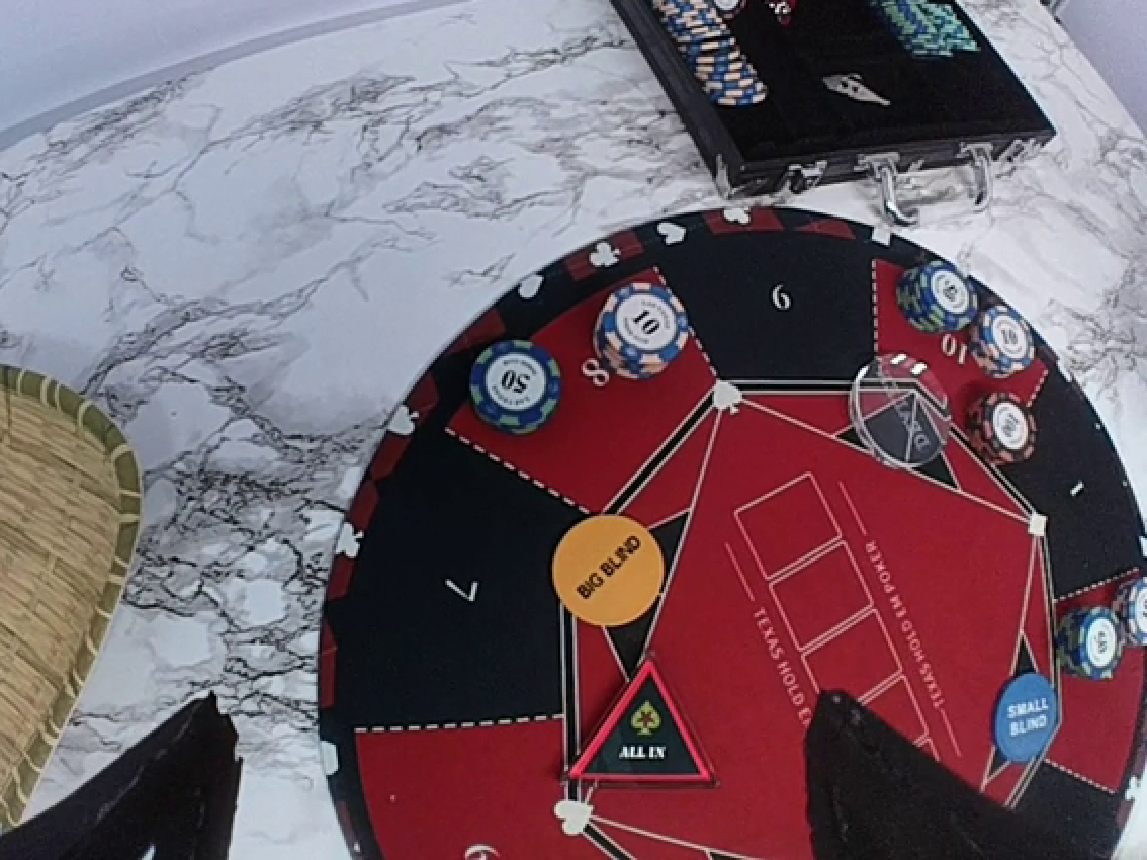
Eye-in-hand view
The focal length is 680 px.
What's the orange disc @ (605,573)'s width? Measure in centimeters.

Looks like 4.9 centimetres.

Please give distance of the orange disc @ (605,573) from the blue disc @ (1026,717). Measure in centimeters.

About 24.7 centimetres, straight-line.

